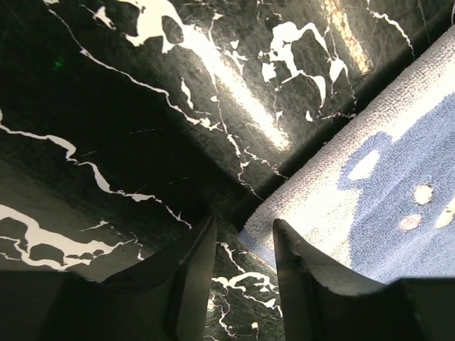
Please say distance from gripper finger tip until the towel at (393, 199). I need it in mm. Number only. 95
